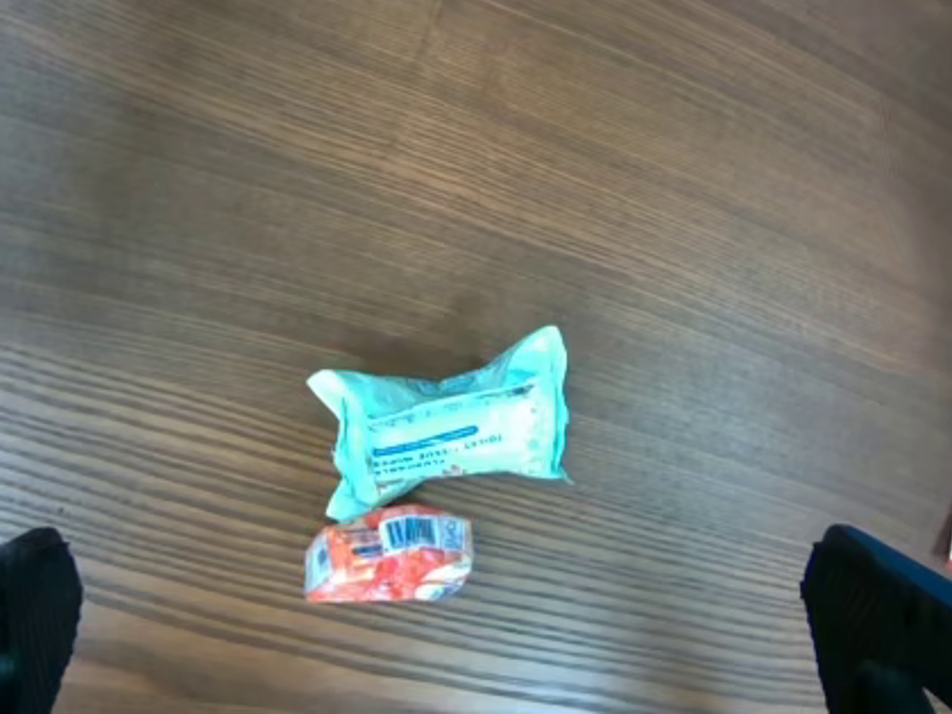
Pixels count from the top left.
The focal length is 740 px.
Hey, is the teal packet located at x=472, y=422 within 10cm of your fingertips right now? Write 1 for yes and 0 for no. 0
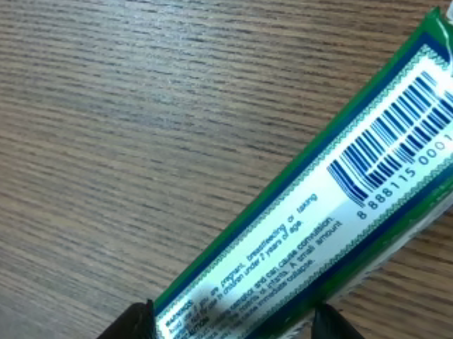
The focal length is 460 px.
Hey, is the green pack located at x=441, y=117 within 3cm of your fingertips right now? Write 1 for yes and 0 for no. 0
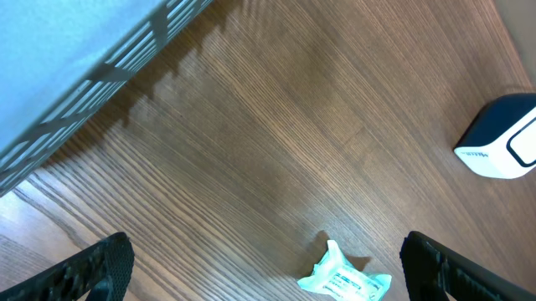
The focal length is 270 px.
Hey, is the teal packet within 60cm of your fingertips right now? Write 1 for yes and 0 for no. 1
